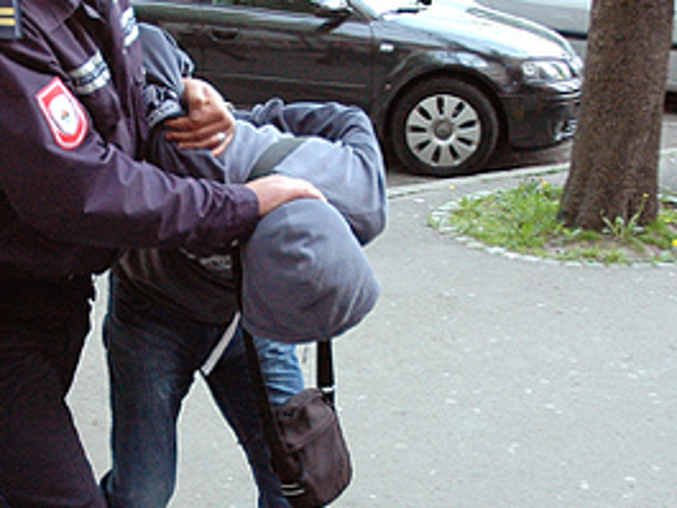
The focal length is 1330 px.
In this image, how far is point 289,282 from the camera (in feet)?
7.26

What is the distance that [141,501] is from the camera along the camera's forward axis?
9.07 feet

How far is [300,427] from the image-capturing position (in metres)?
2.49

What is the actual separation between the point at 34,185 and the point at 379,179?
26.5 inches

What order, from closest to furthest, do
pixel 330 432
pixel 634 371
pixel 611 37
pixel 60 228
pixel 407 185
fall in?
pixel 60 228 < pixel 330 432 < pixel 634 371 < pixel 611 37 < pixel 407 185

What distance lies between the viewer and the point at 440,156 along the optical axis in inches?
342

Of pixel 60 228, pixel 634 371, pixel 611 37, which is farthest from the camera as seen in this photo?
pixel 611 37

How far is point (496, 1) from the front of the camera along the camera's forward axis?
11109mm

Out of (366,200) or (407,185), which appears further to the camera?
(407,185)

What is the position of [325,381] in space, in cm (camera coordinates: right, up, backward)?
(-3, -25, -261)

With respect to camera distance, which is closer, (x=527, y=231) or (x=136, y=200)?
(x=136, y=200)

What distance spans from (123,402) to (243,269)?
0.57 meters

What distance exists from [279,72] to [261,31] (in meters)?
0.30

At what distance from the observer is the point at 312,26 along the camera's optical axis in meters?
8.76

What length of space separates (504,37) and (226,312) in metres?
6.54

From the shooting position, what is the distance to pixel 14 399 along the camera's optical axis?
2.34 meters

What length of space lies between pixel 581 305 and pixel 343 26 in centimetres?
358

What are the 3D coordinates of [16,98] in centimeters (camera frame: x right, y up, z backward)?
(-50, 24, -202)

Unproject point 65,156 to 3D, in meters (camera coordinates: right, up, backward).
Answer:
(-0.42, 0.15, -2.04)

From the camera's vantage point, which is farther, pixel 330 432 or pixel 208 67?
pixel 208 67

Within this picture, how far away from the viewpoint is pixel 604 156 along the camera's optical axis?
6624mm

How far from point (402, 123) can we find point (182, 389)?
6.15 m

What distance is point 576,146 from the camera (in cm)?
677
